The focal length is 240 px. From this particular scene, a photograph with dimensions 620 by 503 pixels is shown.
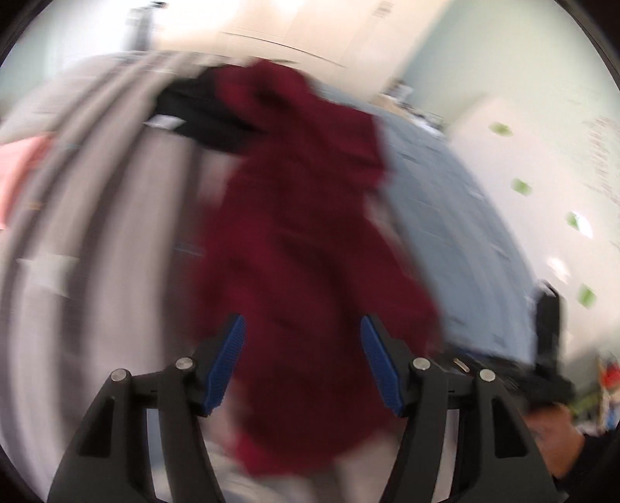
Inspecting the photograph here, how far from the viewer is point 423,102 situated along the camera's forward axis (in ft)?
4.535

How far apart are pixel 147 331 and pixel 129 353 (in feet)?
0.099

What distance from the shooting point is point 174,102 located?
12.92 inches

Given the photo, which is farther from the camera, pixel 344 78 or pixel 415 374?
pixel 344 78

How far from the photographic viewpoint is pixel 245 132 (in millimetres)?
365

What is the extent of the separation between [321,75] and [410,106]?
78.2cm

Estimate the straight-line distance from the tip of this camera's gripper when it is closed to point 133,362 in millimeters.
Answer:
170

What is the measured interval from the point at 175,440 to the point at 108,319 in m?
0.203

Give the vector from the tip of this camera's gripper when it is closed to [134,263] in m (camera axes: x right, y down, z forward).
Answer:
(-0.183, -0.024, 0.082)

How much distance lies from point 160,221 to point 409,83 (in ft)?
6.933

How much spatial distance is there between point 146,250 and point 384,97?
1.775 m

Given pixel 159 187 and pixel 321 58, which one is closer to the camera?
pixel 159 187

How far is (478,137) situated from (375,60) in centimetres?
83.8

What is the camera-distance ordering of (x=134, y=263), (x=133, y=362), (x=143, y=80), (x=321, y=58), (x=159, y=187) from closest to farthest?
1. (x=133, y=362)
2. (x=134, y=263)
3. (x=159, y=187)
4. (x=143, y=80)
5. (x=321, y=58)

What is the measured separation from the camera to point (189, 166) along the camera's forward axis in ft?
1.011

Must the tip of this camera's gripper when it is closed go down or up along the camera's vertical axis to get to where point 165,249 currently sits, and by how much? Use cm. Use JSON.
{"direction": "up", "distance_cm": 3.9}

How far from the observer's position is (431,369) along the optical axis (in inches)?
2.84

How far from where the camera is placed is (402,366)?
7.9 cm

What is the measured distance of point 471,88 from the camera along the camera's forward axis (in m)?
0.990

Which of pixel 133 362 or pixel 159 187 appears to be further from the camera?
pixel 159 187

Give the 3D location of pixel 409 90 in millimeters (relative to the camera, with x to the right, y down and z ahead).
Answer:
(864, -1335, 1487)

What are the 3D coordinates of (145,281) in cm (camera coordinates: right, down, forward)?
(-16.4, 2.9, 20.8)

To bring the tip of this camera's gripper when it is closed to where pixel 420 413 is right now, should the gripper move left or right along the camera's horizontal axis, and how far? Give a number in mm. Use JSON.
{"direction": "right", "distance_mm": 35}

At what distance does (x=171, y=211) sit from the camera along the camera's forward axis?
0.264 meters

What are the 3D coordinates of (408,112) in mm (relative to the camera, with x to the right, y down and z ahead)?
(707, -951, 1302)

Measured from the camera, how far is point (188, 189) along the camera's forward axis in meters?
0.288

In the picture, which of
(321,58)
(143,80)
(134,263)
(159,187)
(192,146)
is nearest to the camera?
(134,263)
